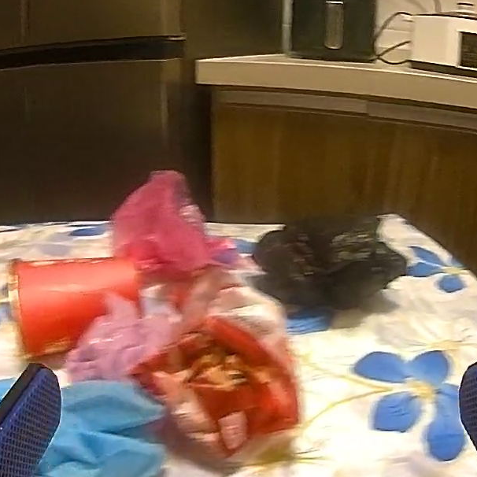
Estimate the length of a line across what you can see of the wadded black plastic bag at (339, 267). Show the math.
Real span ≈ 11.6 cm
Edge pixels: (258, 270), (406, 265)
Apparent span = √((406 - 258)² + (270 - 265)²) = 148 px
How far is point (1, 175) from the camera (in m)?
1.084
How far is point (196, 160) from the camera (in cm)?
100.8
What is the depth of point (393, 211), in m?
0.929
